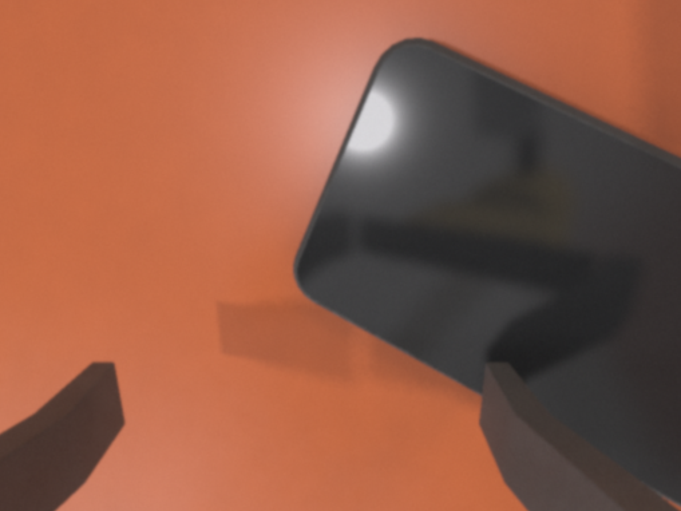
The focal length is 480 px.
> From the camera, how far is the phone at [559, 273], in centimetres? Tell me briefly.
Its depth is about 11.3 cm.
> If I'm looking through this camera, how far away is the spot at [676, 285], in centimetres? Tell me briefly.
10.6 cm.
> Estimate how far from the lens the spot at [123, 475] is. Give it in centimetres. Tell me briefly.
Close to 19.8 cm.
> Estimate the camera's range to the spot at [328, 343]. Give it in centimetres. Tell me briefly.
It's 14.8 cm away.
> the spot at [217, 443] or the spot at [285, 52] nearer to camera
Tell me briefly.
The spot at [285, 52] sits closer.
